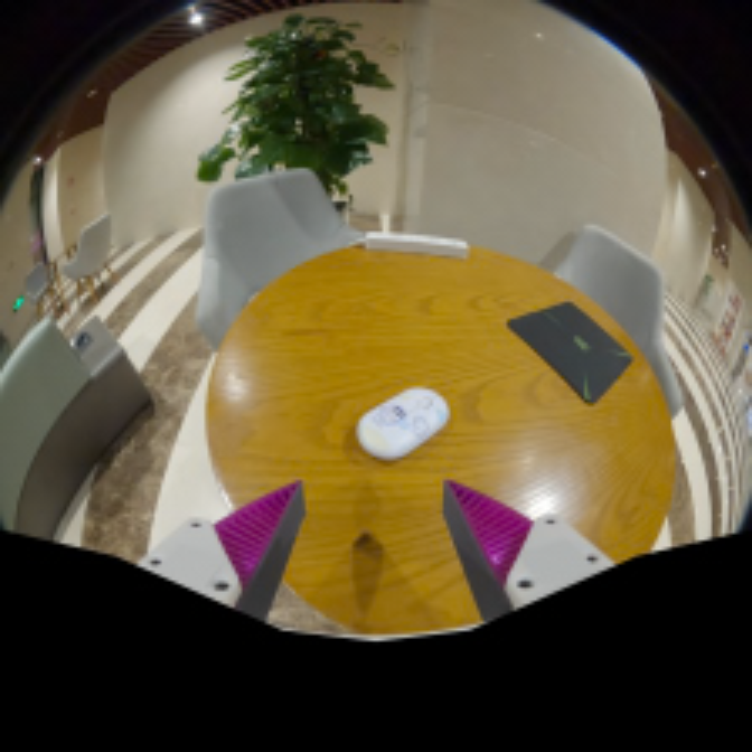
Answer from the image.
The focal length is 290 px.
Question: How broad is the small white mouse seen at (401, 424)? Measure in cm. Digits only.
Answer: 5.1

